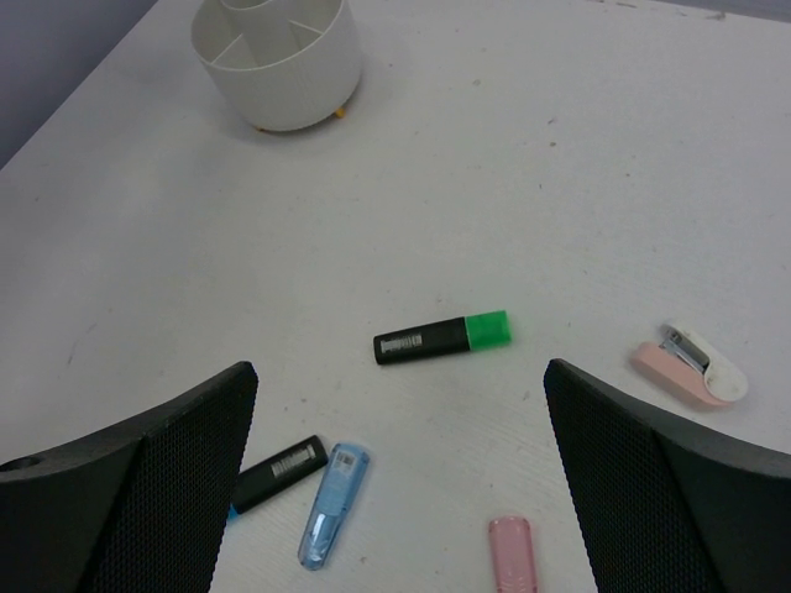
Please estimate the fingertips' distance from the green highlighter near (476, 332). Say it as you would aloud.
Twenty-two centimetres.

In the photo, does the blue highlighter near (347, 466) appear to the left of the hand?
Yes.

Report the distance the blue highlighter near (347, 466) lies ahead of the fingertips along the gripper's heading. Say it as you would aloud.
Five centimetres.

